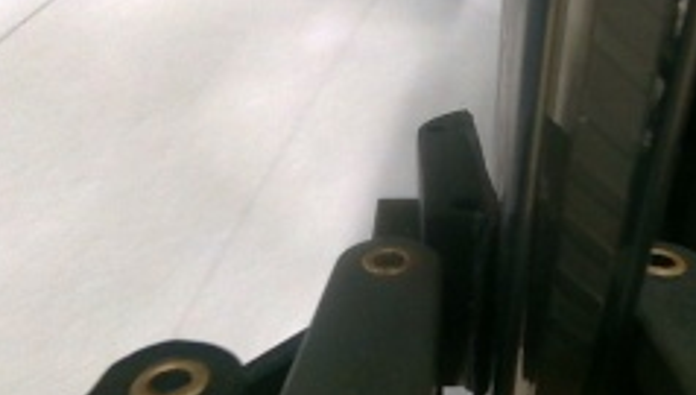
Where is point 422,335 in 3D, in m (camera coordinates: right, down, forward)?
(0.008, 0.014, 0.065)

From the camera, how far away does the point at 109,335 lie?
17.1cm

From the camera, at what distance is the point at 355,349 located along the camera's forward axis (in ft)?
0.211

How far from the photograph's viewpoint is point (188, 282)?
185 mm

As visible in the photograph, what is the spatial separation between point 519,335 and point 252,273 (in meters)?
0.130

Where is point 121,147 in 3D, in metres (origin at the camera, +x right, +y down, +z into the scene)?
(-0.067, -0.015, 0.205)

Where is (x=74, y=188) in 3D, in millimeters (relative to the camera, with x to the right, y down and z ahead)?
(-76, -2, 193)

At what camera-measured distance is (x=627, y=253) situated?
60 millimetres

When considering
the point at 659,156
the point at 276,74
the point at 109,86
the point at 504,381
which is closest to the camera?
the point at 659,156

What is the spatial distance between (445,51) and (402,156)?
0.229ft

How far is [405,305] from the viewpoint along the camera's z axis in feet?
0.232

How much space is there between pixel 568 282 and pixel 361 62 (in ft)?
0.671

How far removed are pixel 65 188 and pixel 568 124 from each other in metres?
0.169

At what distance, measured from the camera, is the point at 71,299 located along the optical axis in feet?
0.572

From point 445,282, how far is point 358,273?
15mm

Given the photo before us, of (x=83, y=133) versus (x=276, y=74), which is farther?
(x=276, y=74)

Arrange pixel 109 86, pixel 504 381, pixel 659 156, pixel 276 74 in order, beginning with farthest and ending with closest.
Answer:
pixel 276 74 → pixel 109 86 → pixel 504 381 → pixel 659 156

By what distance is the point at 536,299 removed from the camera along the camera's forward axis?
0.065 metres

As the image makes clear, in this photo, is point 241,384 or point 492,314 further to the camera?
point 492,314

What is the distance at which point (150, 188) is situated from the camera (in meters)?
0.199

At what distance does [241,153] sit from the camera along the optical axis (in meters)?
0.216

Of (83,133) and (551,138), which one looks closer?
(551,138)
